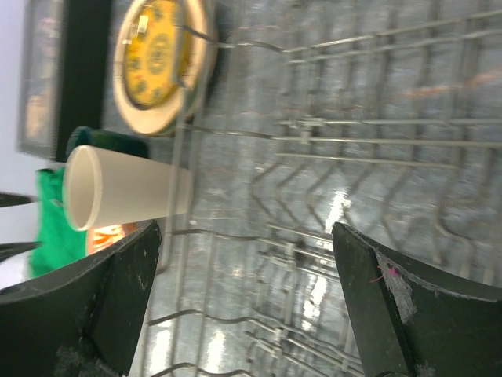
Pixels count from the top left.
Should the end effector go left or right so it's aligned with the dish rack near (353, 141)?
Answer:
Right.
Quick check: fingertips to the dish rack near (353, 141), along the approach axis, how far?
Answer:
11 cm.
